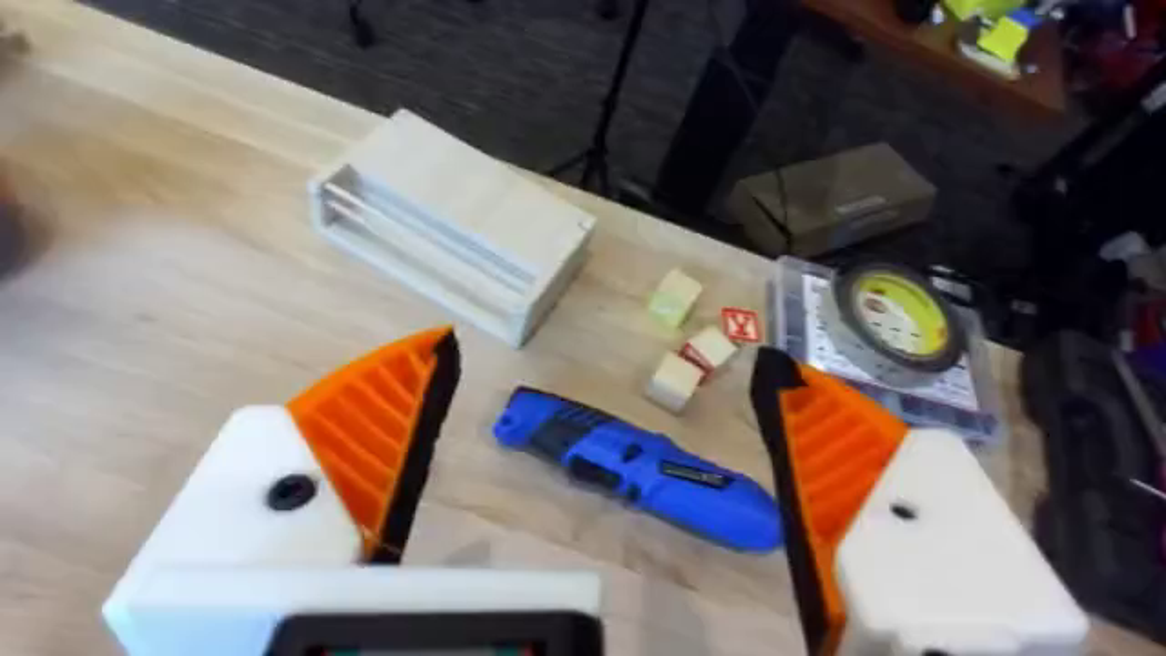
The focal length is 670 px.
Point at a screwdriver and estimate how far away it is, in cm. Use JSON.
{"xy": [638, 469], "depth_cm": 42.5}
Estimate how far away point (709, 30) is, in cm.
253.4
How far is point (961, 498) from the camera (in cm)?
13.4
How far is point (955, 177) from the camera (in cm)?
235.5
